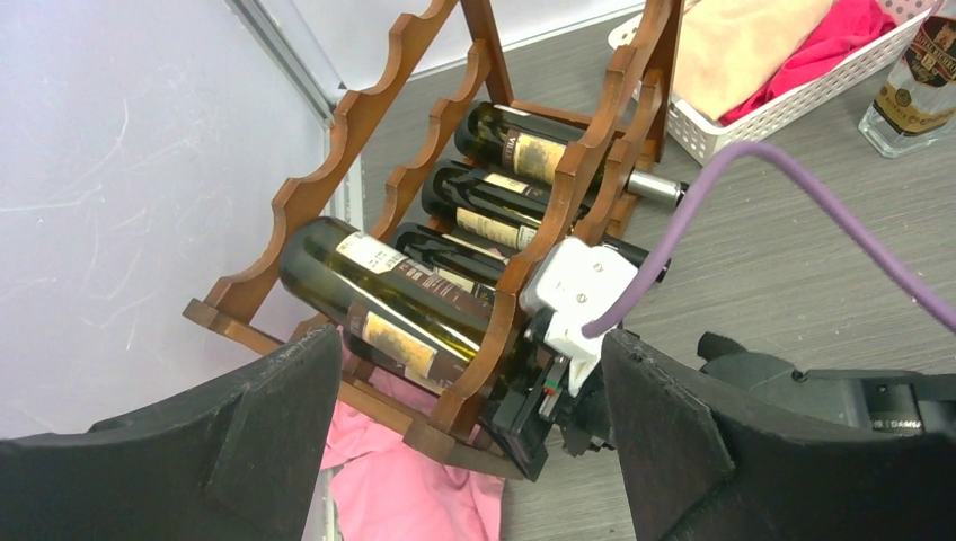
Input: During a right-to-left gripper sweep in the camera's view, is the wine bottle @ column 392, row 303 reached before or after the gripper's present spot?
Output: After
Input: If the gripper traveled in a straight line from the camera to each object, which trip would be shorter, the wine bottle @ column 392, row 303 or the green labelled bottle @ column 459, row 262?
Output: The wine bottle
